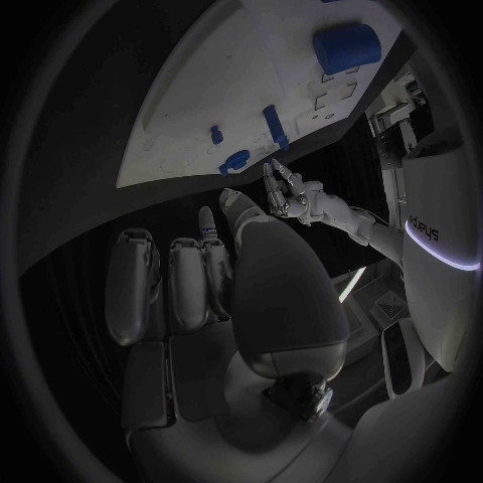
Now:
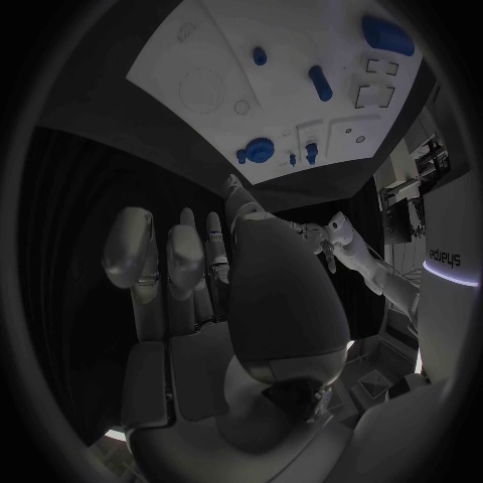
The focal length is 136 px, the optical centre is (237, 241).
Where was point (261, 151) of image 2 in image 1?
[238, 162]
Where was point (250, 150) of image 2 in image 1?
[229, 163]
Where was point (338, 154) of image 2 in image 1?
[311, 129]
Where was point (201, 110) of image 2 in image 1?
[182, 167]
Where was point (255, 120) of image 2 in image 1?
[226, 148]
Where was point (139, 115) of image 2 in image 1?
[134, 193]
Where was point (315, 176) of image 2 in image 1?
[294, 145]
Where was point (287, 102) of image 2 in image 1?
[249, 131]
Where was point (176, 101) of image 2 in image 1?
[161, 174]
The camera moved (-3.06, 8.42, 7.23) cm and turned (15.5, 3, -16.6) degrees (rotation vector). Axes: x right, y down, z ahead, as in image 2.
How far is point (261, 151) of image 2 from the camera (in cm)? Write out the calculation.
In image 1: (238, 162)
Lens distortion: too large to triangulate
Depth: about 24.4 cm
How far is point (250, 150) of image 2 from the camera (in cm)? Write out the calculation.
In image 1: (229, 163)
Lens distortion: too large to triangulate
Depth: about 24.5 cm
